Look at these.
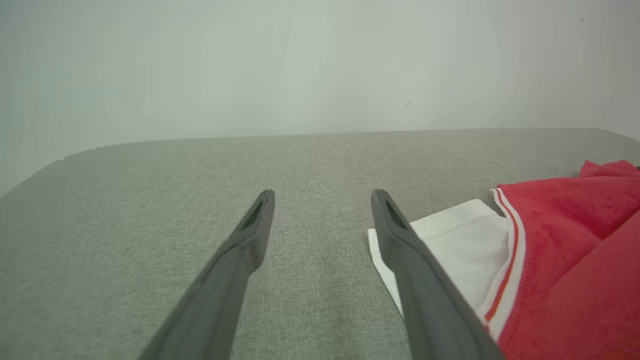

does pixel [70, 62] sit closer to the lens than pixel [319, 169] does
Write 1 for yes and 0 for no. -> 0
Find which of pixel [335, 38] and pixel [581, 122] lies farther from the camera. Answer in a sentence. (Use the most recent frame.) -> Of pixel [335, 38] and pixel [581, 122], the one sitting further away is pixel [581, 122].
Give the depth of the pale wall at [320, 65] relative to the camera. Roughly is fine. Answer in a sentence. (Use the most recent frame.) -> The pale wall at [320, 65] lies at roughly 18 inches from the camera.
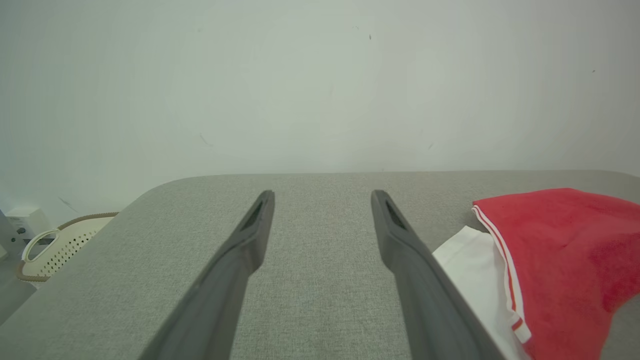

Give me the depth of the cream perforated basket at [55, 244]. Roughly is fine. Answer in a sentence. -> The cream perforated basket at [55, 244] appears at a camera distance of 23 inches.
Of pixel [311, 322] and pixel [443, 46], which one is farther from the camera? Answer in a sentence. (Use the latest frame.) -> Of pixel [443, 46] and pixel [311, 322], the one with the larger depth is pixel [443, 46].
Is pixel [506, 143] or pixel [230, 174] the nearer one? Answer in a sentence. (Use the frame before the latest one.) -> Of pixel [506, 143] and pixel [230, 174], the lower depth value goes to pixel [230, 174].
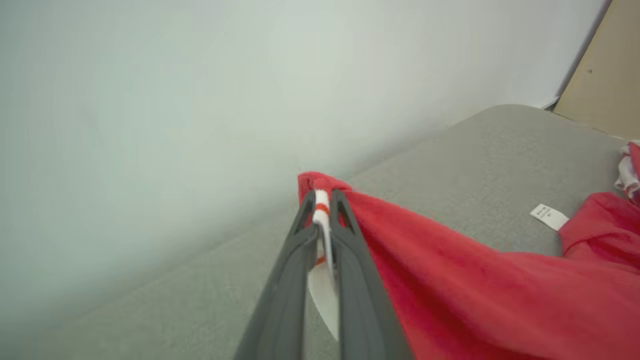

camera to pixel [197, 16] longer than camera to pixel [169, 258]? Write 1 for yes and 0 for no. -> 0
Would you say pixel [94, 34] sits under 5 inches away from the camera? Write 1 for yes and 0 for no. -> 0
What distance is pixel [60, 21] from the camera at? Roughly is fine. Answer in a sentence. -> Pixel [60, 21] has a depth from the camera of 8 inches.
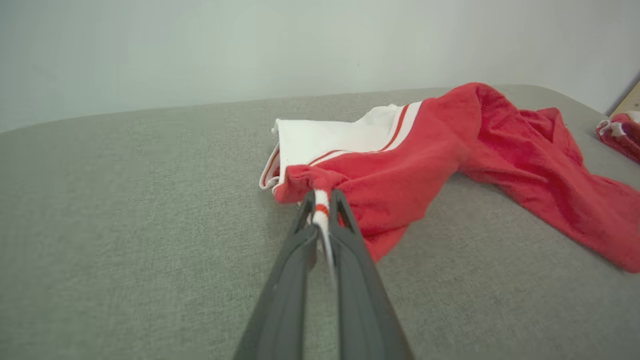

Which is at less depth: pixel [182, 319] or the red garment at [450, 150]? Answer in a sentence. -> Measured from the camera, the closer of pixel [182, 319] and the red garment at [450, 150] is pixel [182, 319].
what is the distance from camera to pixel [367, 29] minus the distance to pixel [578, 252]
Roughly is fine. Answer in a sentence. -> The depth of pixel [367, 29] exceeds that of pixel [578, 252] by 12 inches.
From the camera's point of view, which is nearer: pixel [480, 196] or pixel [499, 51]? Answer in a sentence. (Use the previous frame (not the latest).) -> Between pixel [480, 196] and pixel [499, 51], the one more in the foreground is pixel [480, 196].
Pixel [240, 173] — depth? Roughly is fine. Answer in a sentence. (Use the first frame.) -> Pixel [240, 173] is at a depth of 10 inches.
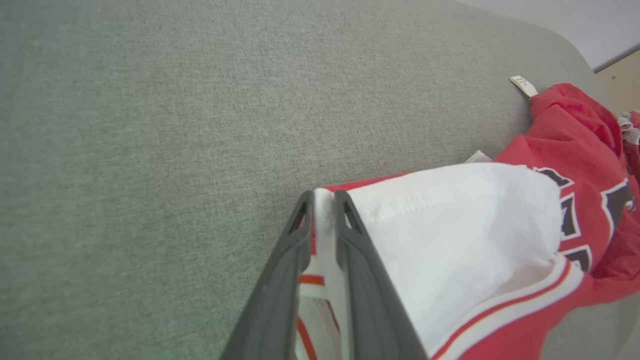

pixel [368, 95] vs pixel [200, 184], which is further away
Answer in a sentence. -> Of pixel [368, 95] and pixel [200, 184], the one sitting further away is pixel [368, 95].
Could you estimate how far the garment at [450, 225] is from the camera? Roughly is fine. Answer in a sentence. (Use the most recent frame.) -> Along the camera's viewing axis, the garment at [450, 225] is 4 inches out.
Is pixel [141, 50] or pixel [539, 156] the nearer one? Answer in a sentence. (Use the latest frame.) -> Comparing how far pixel [141, 50] and pixel [539, 156] are from the camera, the nearer is pixel [141, 50].
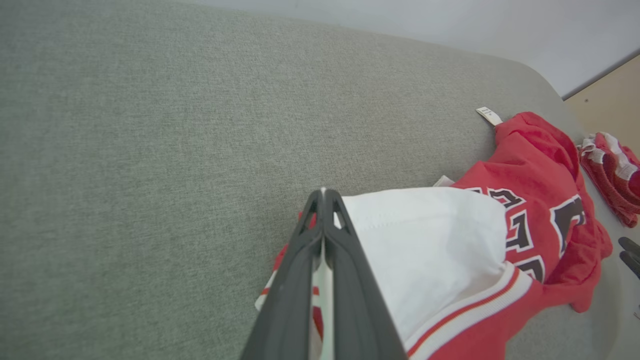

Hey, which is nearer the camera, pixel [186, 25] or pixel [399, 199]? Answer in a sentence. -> Of pixel [186, 25] and pixel [399, 199], the camera is closer to pixel [399, 199].
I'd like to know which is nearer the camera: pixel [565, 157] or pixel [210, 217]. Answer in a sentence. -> Depth-wise, of pixel [565, 157] and pixel [210, 217], the nearer is pixel [210, 217].
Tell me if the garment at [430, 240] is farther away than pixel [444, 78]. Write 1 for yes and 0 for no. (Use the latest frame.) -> 0
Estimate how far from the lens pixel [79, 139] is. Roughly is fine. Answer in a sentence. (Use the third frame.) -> Pixel [79, 139] is at a depth of 10 inches.
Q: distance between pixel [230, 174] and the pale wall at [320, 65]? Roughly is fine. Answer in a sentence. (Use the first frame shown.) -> Measured in 3D, the distance from pixel [230, 174] to the pale wall at [320, 65] is 12 inches.
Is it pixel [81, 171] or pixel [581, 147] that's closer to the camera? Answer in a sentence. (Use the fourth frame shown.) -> When pixel [81, 171] and pixel [581, 147] are compared by distance to the camera, the closer is pixel [81, 171].
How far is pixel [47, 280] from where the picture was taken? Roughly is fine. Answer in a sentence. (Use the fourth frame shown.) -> The distance between the lens and pixel [47, 280] is 6 inches.
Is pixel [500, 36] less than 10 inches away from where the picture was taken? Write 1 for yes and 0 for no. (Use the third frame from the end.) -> 0
